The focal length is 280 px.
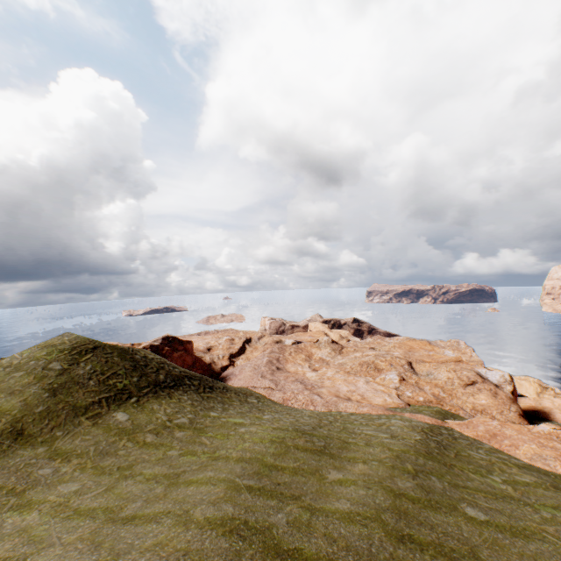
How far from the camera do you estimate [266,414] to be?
26.0 meters

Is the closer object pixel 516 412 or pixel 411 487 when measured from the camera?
pixel 411 487

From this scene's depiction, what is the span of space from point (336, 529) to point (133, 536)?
6.17 m

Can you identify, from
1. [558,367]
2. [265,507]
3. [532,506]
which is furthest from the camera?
[558,367]

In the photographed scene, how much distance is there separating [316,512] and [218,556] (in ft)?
14.8

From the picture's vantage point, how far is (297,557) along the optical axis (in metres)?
7.41

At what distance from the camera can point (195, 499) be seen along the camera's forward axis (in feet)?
34.2

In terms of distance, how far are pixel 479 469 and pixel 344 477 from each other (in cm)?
978

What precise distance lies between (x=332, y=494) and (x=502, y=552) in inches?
228

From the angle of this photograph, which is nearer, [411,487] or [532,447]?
[411,487]

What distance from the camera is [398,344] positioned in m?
56.9

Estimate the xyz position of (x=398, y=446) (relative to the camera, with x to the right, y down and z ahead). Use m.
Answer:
(7.75, 10.92, 18.44)

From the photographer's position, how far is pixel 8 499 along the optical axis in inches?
476

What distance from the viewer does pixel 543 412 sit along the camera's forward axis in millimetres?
39656

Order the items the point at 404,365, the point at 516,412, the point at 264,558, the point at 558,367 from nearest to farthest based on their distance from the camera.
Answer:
1. the point at 264,558
2. the point at 516,412
3. the point at 404,365
4. the point at 558,367

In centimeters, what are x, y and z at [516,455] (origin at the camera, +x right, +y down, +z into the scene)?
(1715, 1269, 2036)

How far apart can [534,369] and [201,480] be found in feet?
308

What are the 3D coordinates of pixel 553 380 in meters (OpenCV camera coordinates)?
(63.76, 23.44, 65.50)

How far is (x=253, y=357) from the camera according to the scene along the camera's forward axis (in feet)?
201

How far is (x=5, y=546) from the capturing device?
8656mm

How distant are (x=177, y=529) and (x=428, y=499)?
10548 millimetres

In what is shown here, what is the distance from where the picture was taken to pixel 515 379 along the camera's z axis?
5600cm

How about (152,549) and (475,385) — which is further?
(475,385)
